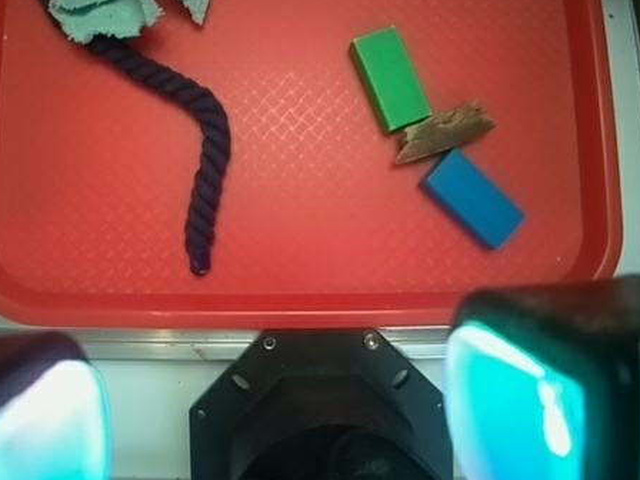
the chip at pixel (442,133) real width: 1.0 inches
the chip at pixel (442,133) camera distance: 11.2 inches
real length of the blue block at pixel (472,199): 2.5 inches
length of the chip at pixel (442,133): 2.3 inches
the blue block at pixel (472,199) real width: 1.2 inches
